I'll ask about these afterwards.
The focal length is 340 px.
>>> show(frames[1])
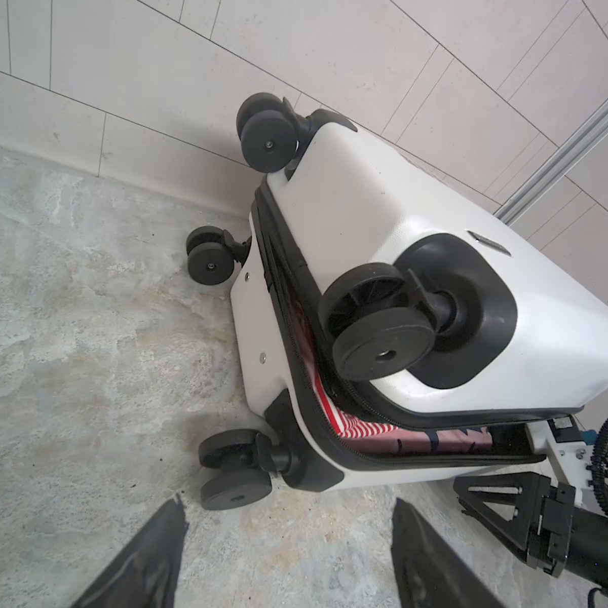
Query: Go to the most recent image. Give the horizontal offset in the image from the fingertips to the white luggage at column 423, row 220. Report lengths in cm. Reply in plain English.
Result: For the white luggage at column 423, row 220: 8.3 centimeters to the right.
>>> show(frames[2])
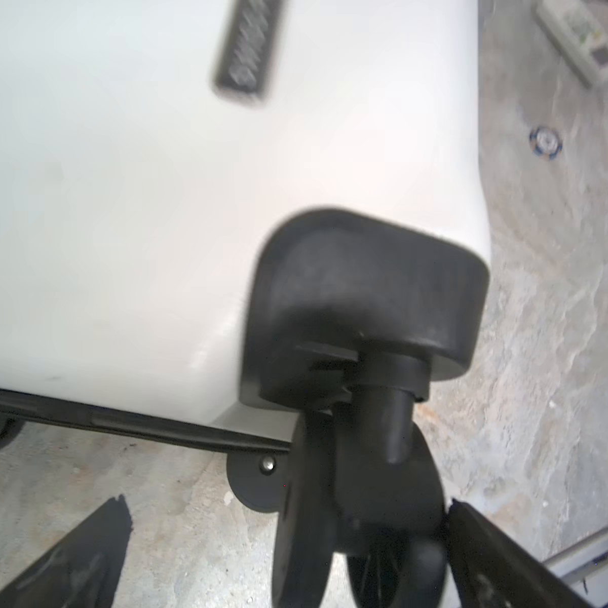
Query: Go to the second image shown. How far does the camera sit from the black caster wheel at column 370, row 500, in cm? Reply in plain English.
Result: Approximately 8.4 centimeters.
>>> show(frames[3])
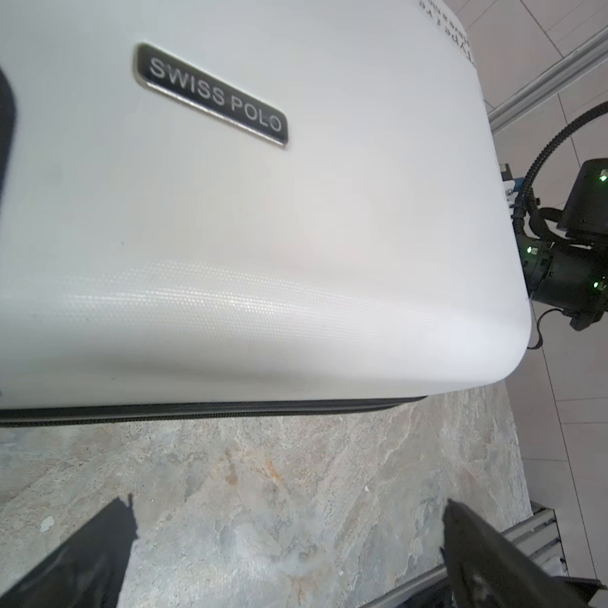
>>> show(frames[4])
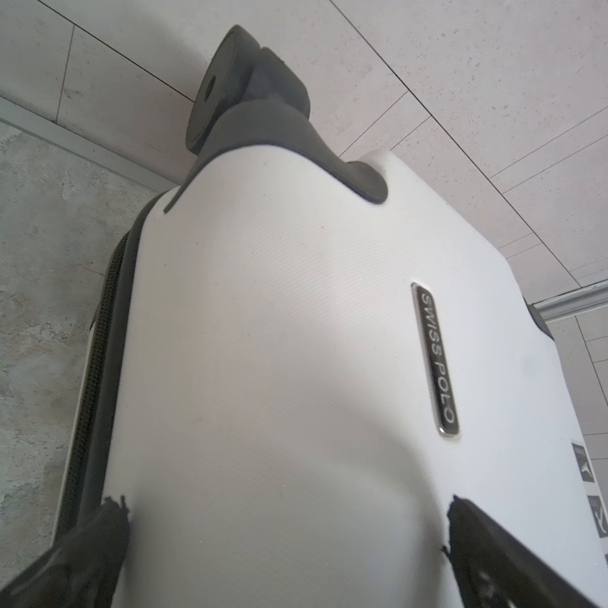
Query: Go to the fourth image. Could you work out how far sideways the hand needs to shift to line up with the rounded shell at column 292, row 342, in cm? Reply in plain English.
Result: 0.2 centimeters to the right to line up with the rounded shell at column 292, row 342.
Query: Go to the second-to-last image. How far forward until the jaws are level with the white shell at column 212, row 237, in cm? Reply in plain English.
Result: It's 4.9 centimeters.
